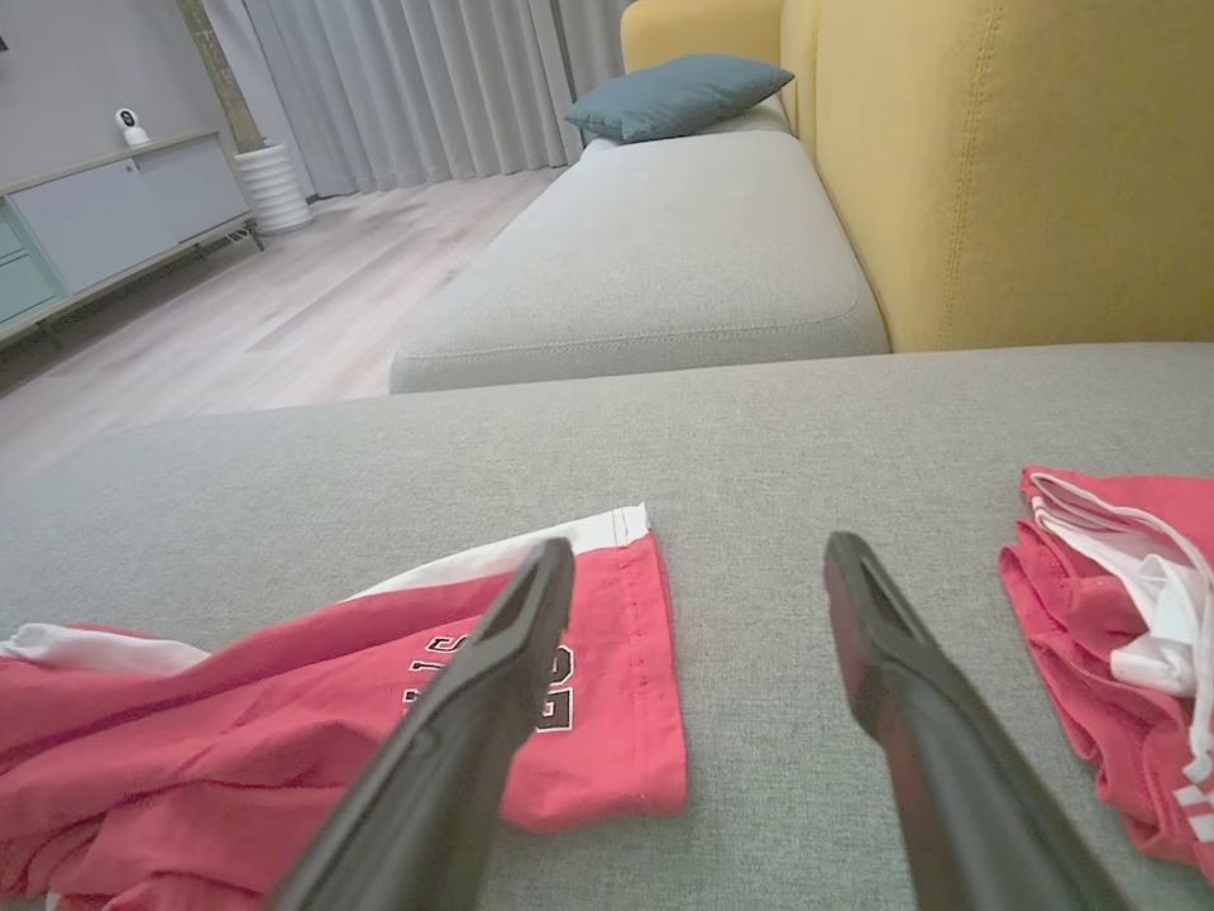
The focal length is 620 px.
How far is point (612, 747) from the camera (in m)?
0.220
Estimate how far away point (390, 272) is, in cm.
218.3
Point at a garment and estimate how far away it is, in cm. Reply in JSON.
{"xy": [135, 763], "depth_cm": 19.5}
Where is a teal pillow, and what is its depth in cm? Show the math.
Position in the image: (669, 99)
Edge pixels: (582, 128), (775, 66)
Apparent size = sqrt((775 - 582)**2 + (128 - 66)**2) = 203 px
Actual size ~ 52.0 cm
Distance from the camera = focal length * actual size / apparent size = 620 * 52.0 / 203 = 158.8 cm
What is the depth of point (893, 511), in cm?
30.6
